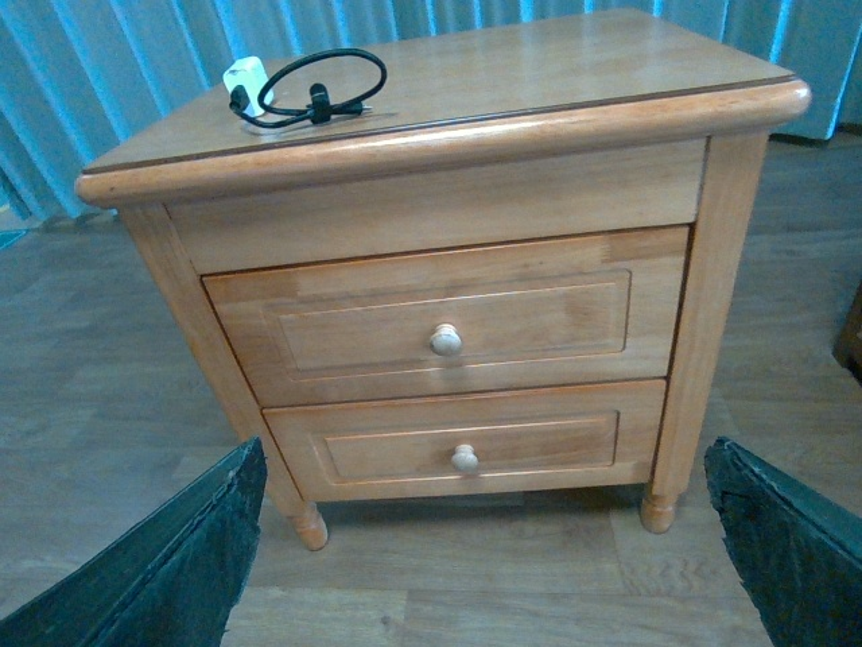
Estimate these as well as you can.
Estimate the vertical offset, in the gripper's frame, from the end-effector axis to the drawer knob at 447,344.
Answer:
Down: 158 mm.
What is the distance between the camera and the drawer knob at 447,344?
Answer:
435 mm.
